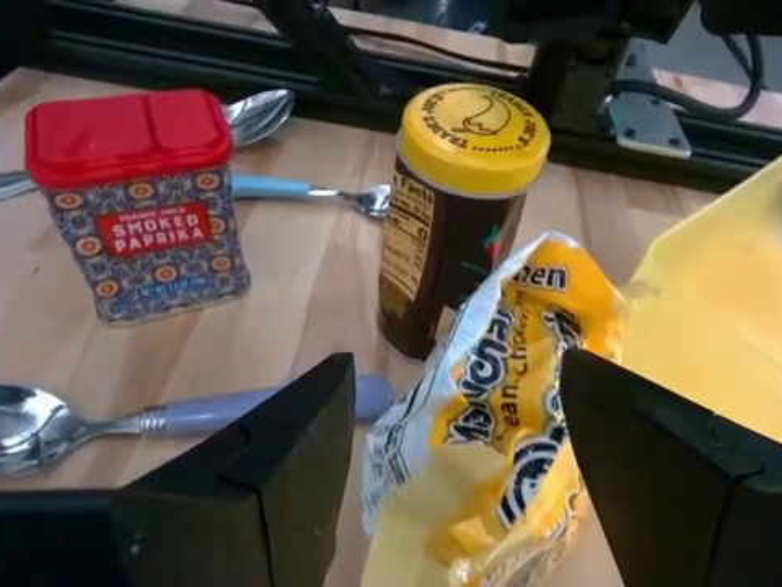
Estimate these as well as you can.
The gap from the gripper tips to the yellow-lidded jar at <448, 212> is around 3 in.
